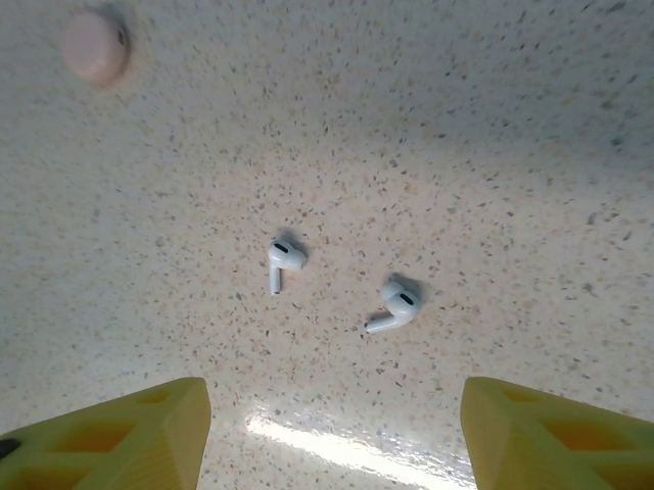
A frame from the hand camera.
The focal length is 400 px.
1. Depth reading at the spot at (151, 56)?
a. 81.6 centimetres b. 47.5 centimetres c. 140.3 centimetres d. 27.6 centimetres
d
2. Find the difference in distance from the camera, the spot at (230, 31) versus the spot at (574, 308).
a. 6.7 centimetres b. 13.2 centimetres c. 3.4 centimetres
a
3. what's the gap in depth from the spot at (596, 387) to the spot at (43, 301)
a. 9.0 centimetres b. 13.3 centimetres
b
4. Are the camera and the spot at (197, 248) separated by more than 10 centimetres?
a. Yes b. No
a
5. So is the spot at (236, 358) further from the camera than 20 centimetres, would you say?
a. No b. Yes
b
